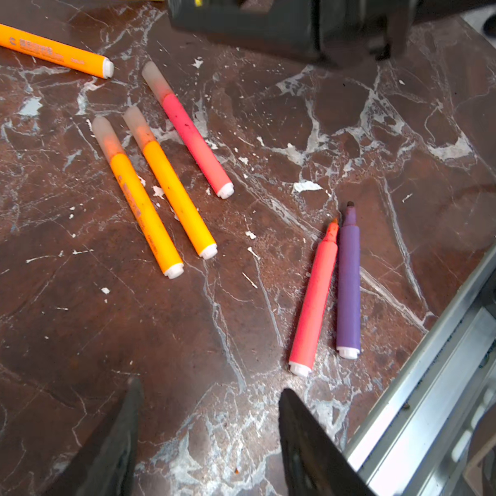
To pan the camera from the pink pen at (201, 152) toward the purple pen at (349, 231), which way should it turn, right or left? Answer in JSON.
Answer:
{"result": "right"}
If I crop the image to keep only what lies left of the gripper, will the purple pen at (349, 231) still be in the crop? Answer in JSON.
Answer:
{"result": "no"}
